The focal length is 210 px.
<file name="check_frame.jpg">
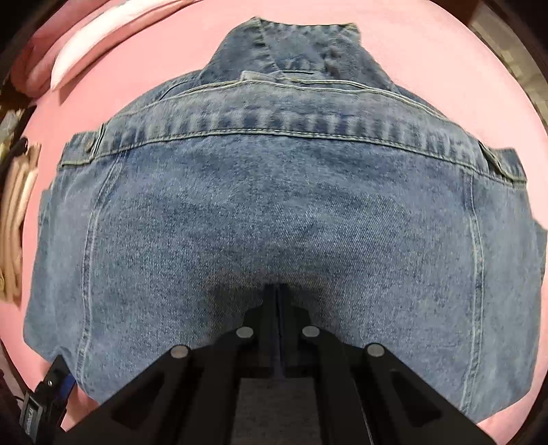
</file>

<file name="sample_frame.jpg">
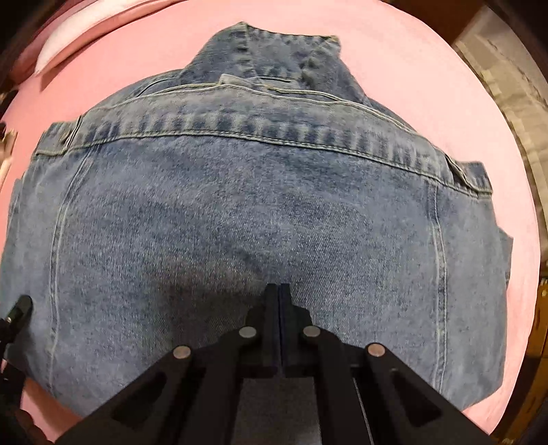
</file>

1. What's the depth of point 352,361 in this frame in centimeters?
6.3
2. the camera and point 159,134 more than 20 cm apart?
No
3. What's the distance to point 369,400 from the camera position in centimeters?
4.8
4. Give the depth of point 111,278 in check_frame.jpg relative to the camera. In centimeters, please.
11.7
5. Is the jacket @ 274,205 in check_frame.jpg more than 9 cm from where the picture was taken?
Yes
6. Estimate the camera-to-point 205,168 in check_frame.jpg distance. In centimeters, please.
12.9
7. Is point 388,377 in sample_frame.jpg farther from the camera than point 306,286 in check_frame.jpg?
No
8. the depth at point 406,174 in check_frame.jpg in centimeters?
12.3
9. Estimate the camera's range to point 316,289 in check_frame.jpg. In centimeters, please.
11.6
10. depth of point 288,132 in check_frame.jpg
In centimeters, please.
13.0
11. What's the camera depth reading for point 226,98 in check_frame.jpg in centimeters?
13.2
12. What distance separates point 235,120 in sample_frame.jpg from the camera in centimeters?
13.1
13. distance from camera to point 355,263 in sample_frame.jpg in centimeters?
13.0
